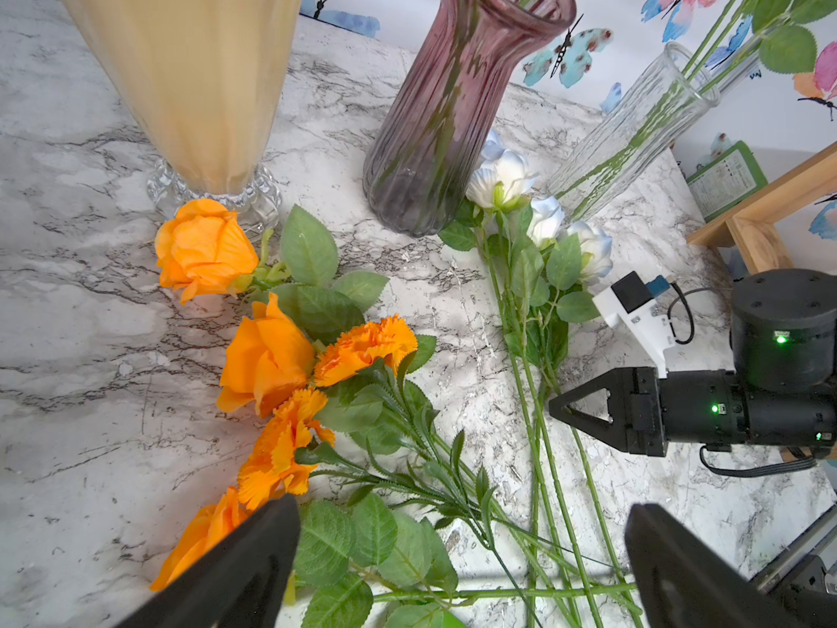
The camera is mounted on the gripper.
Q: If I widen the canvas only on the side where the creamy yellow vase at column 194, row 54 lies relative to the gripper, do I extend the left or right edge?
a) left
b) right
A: a
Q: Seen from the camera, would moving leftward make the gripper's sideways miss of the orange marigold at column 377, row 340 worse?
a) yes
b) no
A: b
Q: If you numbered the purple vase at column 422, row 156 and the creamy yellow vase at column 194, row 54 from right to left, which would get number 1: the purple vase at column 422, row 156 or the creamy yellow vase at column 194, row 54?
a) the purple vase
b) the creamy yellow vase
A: a
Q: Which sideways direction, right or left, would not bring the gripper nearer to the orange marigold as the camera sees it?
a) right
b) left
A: a
